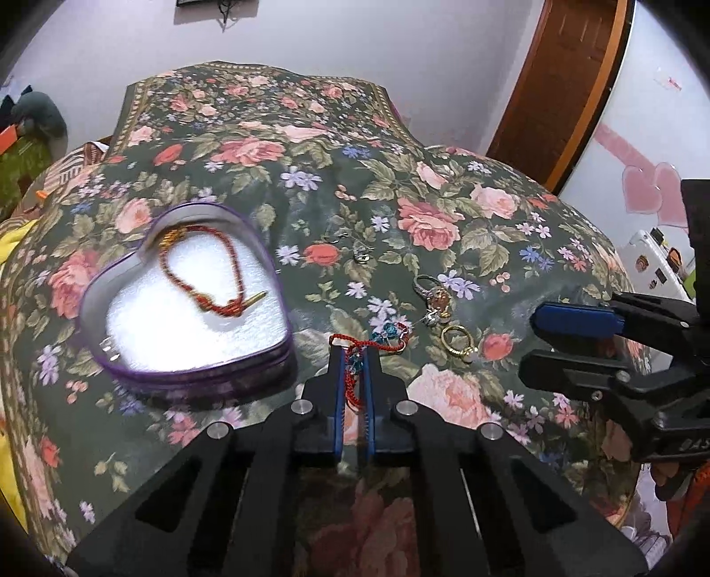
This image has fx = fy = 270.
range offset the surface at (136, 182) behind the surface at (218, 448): 0.105 m
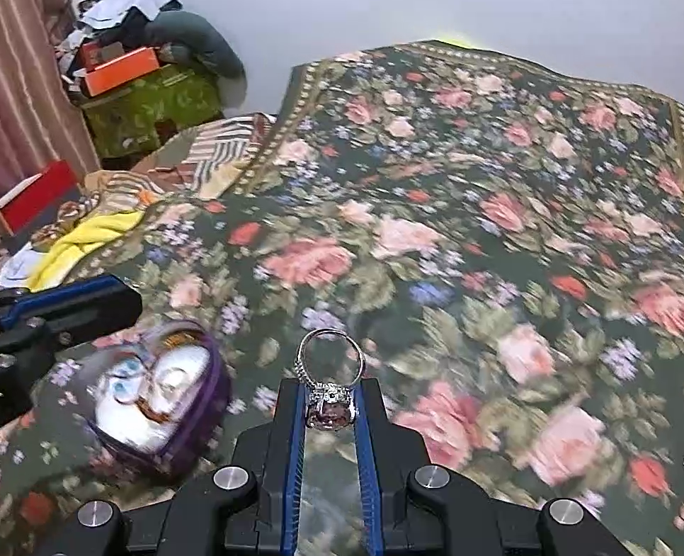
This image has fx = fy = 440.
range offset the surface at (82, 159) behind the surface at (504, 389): 1.391 m
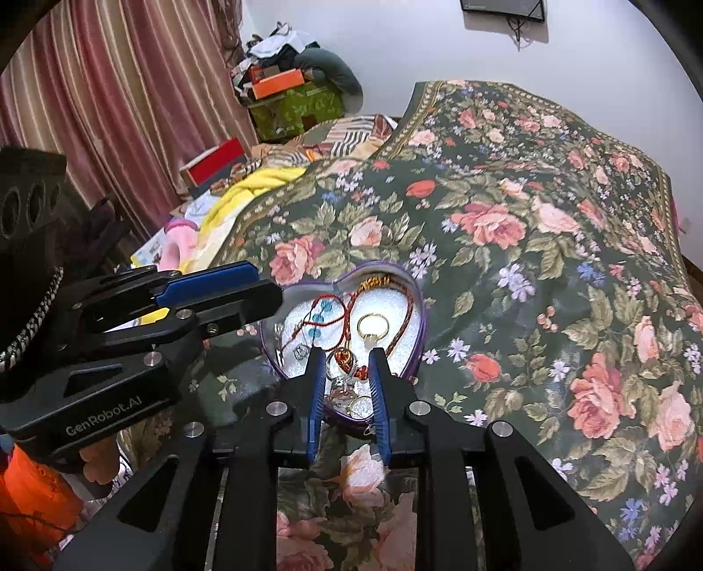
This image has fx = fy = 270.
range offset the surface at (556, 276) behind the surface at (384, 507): 0.042 m
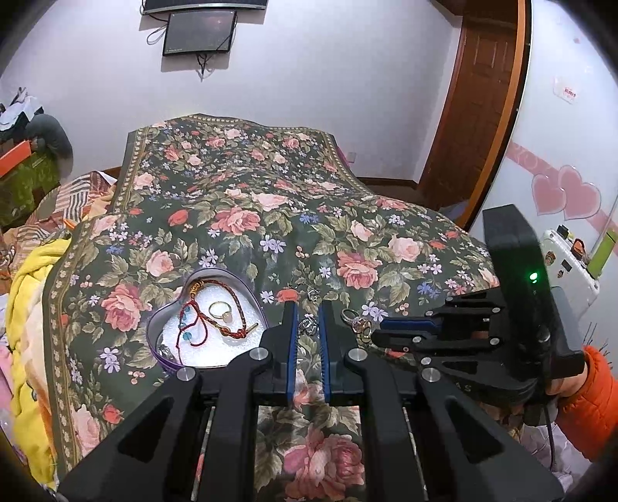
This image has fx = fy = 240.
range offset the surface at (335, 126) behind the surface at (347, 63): 0.333 m
